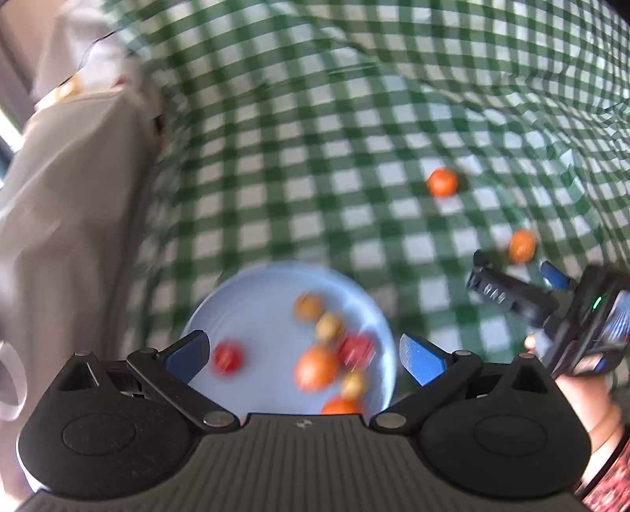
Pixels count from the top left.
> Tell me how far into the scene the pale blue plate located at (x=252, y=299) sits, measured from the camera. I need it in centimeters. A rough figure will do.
Roughly 28 cm from the viewpoint.
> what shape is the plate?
round
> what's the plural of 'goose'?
the plural of 'goose' is 'geese'.
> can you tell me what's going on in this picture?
a black gripper is held over a plate of small round fruit-like items on a checked cloth, with a couple more orange ones lying off to the side and another gripper held by a hand on the right.
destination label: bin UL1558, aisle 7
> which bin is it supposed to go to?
it should go to bin UL1558.
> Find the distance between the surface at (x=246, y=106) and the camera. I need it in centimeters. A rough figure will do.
Estimated at 42 cm.
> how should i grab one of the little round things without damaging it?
gently, with a light squeeze
